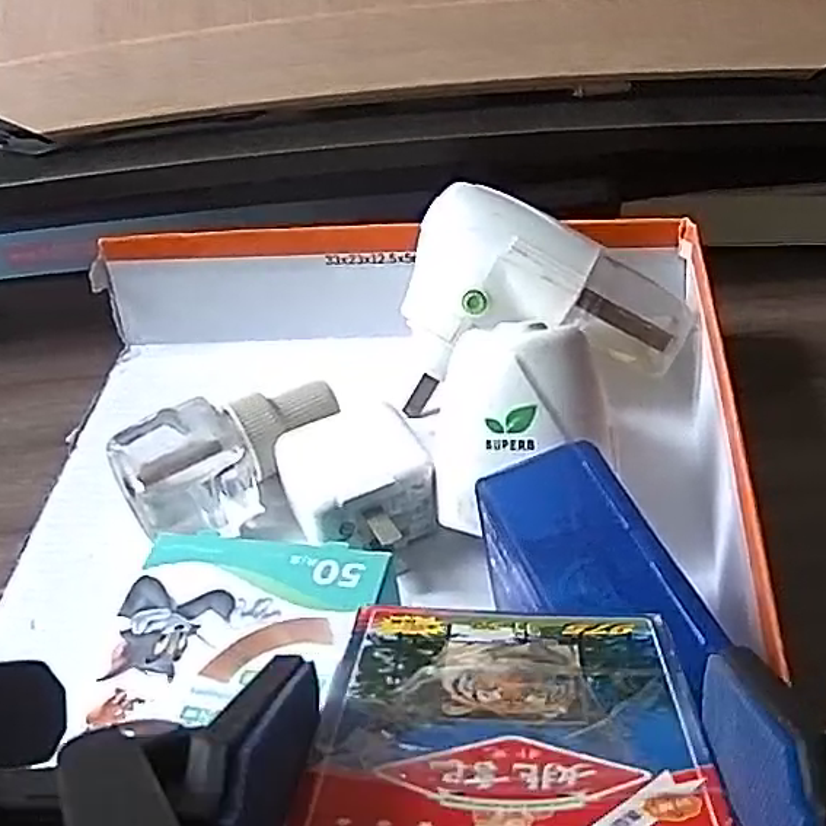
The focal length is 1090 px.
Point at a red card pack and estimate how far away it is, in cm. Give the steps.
Pixel: (510, 797)
Endpoints: (301, 787), (721, 794)
Apparent span = sqrt((721 - 301)^2 + (794 - 787)^2) = 420 px
Physical span ≈ 4.7 cm
Depth = focal length * physical span / apparent span = 1090 * 4.7 / 420 = 12.2 cm
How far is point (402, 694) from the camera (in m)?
0.138
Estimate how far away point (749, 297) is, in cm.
43.5
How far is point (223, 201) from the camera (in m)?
0.407
